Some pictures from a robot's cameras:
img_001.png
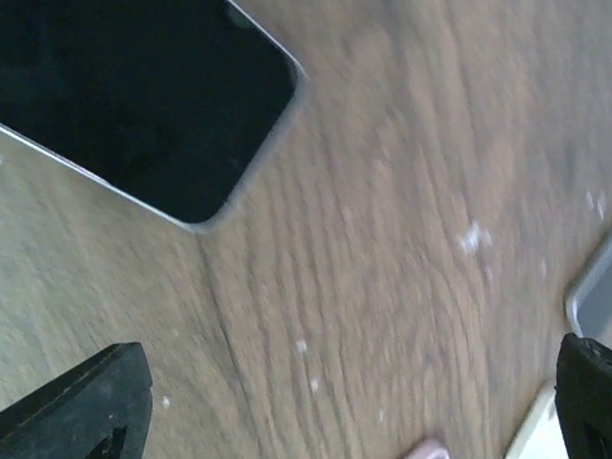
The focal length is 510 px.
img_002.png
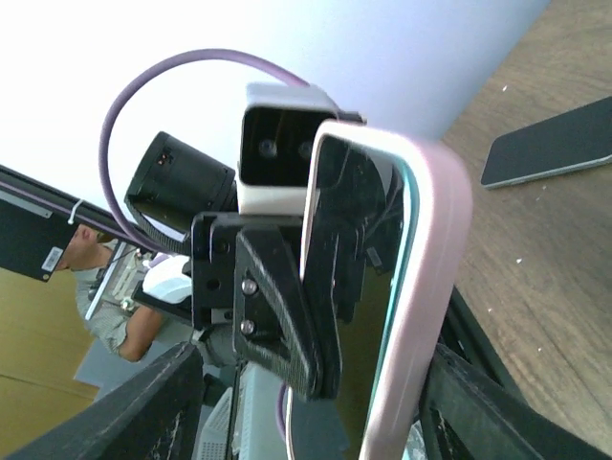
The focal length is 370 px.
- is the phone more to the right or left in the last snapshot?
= right
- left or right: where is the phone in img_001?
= left
